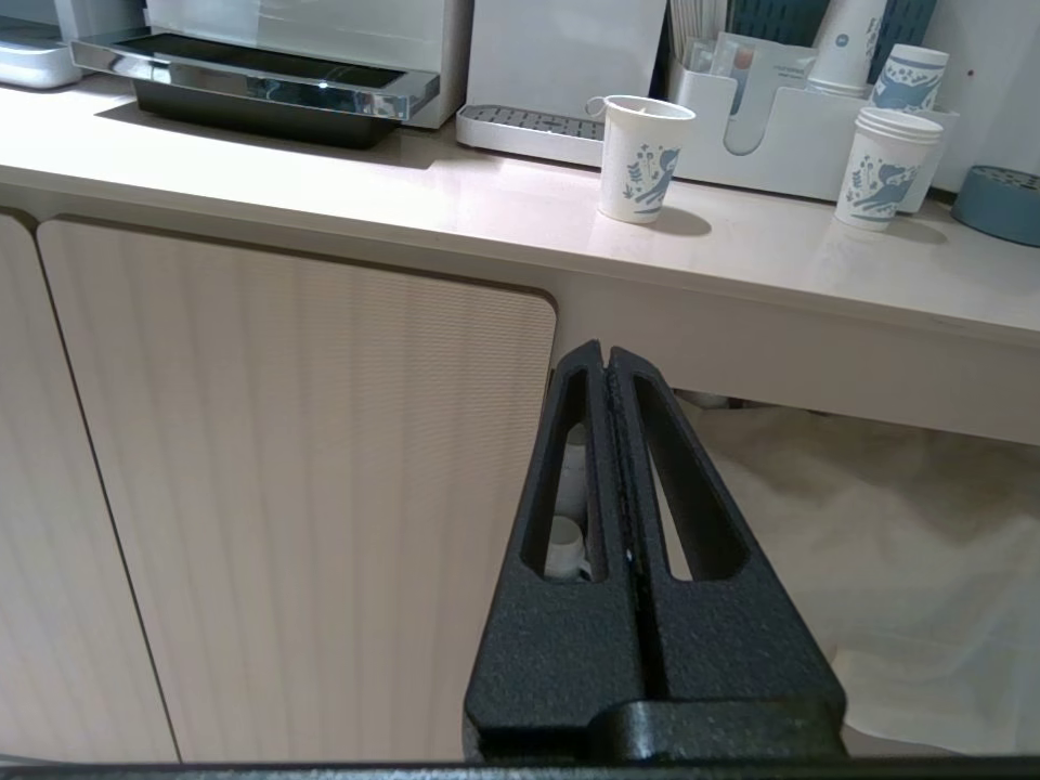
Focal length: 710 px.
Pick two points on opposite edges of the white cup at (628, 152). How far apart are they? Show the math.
Actual size ≈ 10.4 cm
Edge pixels: (609, 216), (645, 97)
Size in the image = √((645 − 609)² + (216 − 97)²) = 124 px
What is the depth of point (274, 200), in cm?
52.3
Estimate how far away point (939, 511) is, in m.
0.81
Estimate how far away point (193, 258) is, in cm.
53.2
